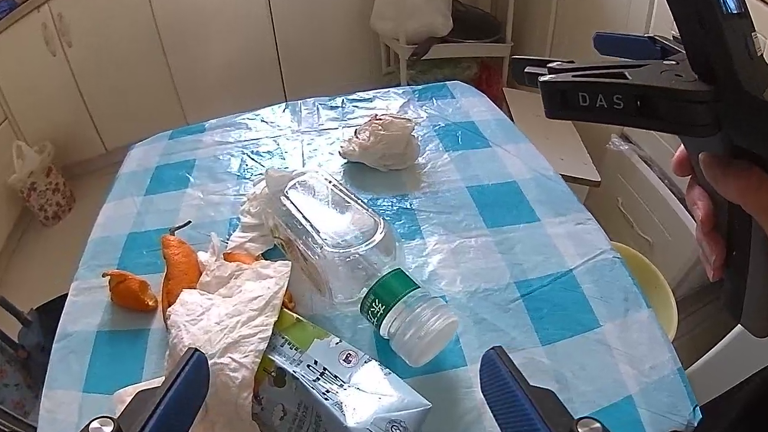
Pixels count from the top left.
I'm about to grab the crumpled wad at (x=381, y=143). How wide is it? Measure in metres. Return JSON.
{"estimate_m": 0.074}

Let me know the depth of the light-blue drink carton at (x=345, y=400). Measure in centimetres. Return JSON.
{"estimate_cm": 16.7}

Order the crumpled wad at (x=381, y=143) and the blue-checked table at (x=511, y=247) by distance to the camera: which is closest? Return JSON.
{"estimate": "blue-checked table"}

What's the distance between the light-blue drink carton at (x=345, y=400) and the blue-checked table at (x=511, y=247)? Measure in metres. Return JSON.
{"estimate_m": 0.189}

